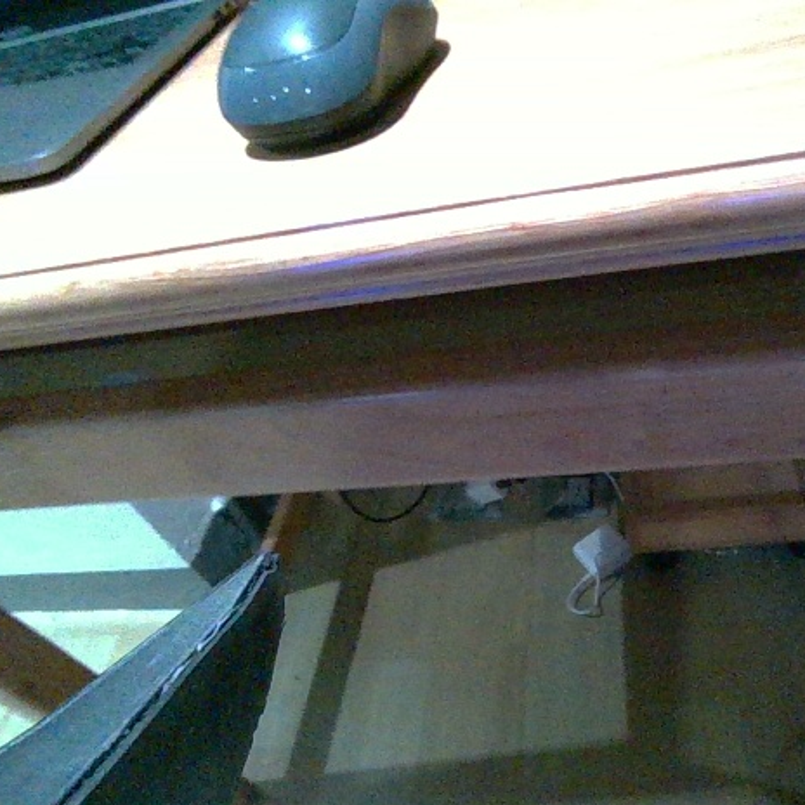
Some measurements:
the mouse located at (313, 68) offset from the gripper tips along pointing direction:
6.3 inches
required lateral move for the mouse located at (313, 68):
left
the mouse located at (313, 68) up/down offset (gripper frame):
up: 2.3 inches
